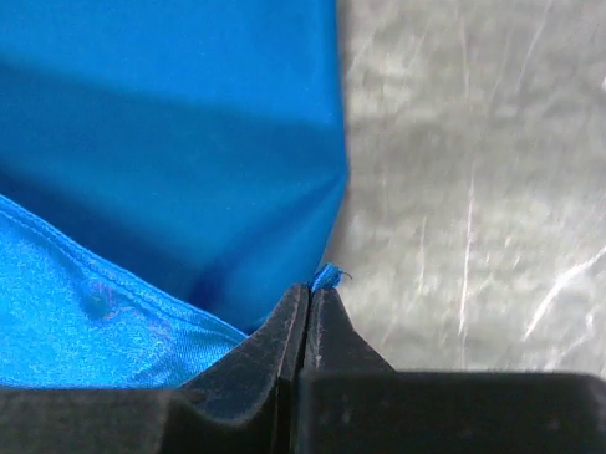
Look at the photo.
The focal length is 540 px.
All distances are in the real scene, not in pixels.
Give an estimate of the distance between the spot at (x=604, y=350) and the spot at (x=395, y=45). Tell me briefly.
Estimated: 192 millimeters.
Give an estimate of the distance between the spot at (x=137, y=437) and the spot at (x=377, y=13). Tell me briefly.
Estimated: 243 millimeters.
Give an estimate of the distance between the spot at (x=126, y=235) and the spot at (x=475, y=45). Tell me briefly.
Estimated: 192 millimeters.
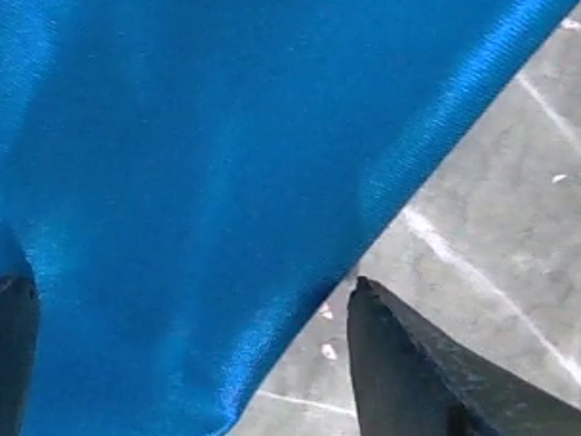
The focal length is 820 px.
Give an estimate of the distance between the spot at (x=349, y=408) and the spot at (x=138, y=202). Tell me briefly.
Estimated: 69 millimeters.
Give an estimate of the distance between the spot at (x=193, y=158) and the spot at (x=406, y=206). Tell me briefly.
Estimated: 41 millimeters.
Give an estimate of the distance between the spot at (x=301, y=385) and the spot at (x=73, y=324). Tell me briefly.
Estimated: 50 millimeters.
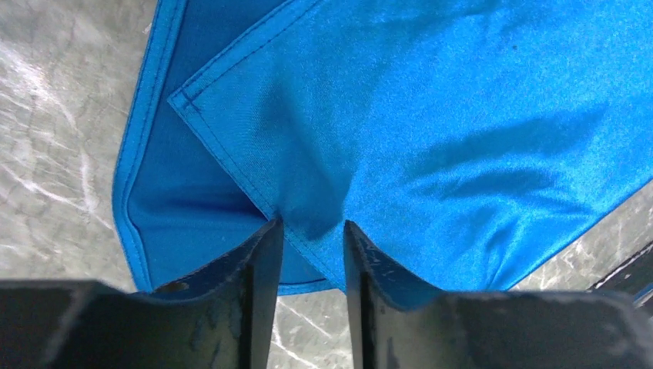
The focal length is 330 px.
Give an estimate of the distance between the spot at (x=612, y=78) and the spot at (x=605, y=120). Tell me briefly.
Estimated: 25 millimeters.
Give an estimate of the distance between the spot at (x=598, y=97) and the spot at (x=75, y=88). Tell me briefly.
Estimated: 246 millimeters.
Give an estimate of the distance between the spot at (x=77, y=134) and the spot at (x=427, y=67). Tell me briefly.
Estimated: 148 millimeters.
